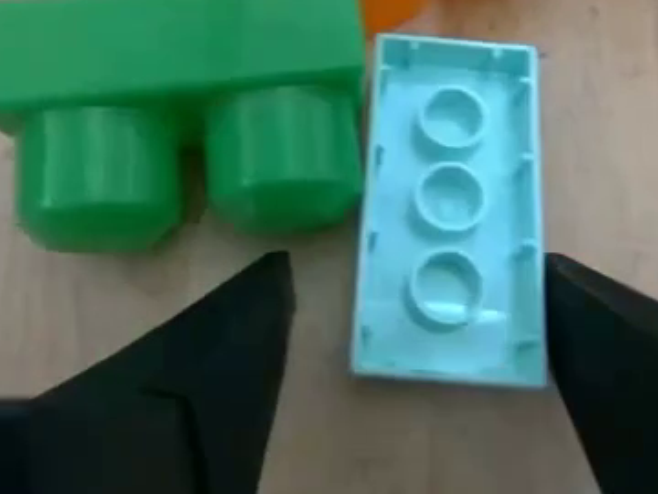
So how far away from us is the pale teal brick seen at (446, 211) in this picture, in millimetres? Roughly 104 millimetres.
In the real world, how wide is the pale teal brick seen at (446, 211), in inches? 1.2 inches wide.
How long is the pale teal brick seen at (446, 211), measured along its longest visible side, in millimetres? 61 millimetres or so.
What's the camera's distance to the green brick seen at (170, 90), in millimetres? It's roughly 90 millimetres from the lens.
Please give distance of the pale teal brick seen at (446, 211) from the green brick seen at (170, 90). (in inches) My estimate is 2.0 inches.
